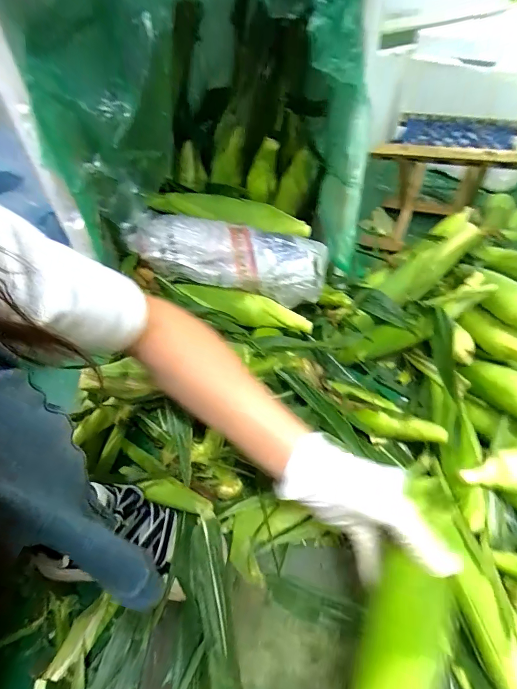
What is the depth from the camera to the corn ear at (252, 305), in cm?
62.2
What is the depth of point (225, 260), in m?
0.582
